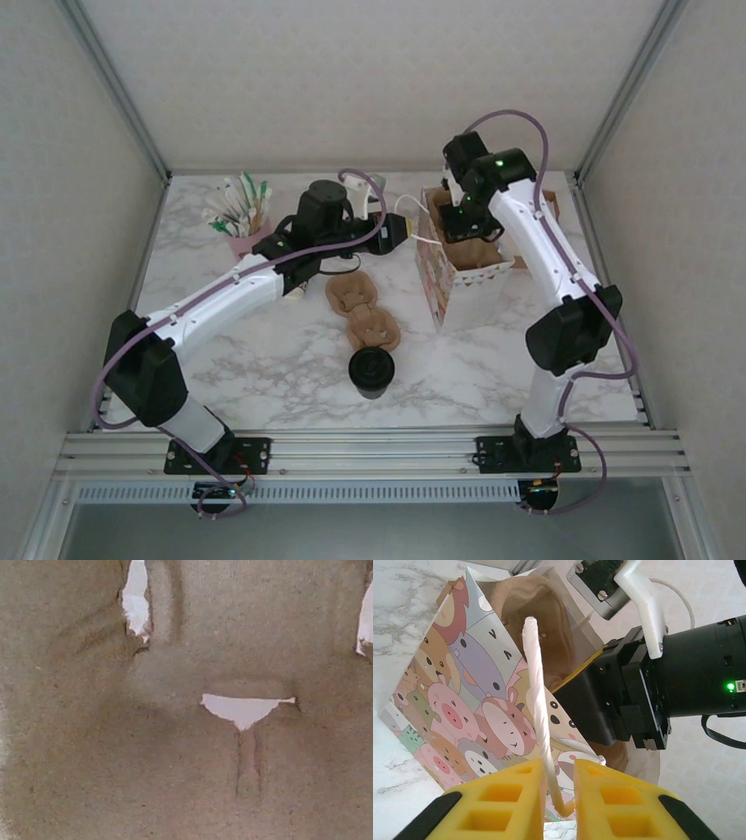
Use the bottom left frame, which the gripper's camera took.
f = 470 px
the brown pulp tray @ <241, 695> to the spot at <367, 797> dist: 3.9 cm
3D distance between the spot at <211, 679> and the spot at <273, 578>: 2.7 cm
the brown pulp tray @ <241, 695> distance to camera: 11.4 cm
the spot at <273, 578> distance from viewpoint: 10.1 cm
